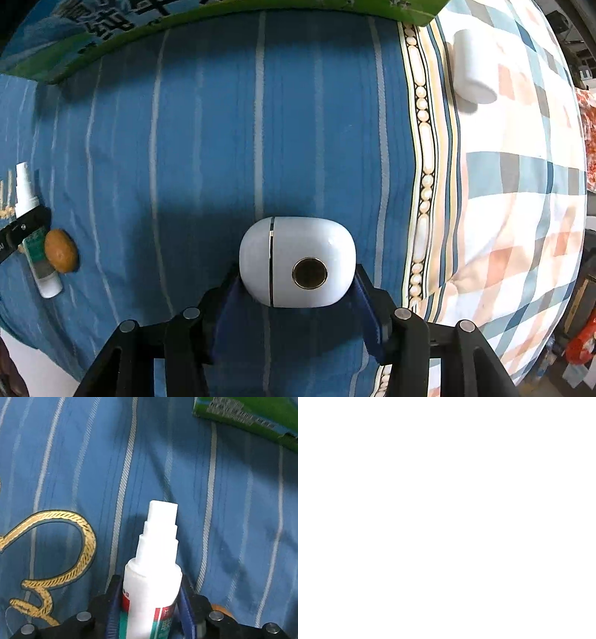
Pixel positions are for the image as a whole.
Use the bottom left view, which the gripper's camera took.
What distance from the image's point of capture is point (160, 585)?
8.3 cm

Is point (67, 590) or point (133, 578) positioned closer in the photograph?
point (133, 578)

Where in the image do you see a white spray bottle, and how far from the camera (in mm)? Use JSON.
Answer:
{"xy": [147, 598], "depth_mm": 84}

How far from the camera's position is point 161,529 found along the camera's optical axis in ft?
0.28

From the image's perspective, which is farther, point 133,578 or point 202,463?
point 202,463

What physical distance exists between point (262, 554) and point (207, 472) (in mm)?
66

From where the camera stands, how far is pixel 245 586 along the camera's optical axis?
0.11 metres

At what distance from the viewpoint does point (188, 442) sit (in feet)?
0.37

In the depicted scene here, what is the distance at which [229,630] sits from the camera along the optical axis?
0.06 meters

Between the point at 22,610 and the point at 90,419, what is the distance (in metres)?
0.14

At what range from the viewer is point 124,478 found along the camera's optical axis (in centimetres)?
11.1

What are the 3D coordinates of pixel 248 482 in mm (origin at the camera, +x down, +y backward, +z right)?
(-24, -112, 65)

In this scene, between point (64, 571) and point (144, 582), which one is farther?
point (64, 571)

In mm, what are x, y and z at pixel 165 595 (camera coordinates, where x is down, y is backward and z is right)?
(36, -85, 8)

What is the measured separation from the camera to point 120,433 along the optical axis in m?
0.11

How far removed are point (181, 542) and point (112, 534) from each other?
0.04 m

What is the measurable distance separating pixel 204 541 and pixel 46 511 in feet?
0.33

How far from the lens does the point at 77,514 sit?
11.0 centimetres
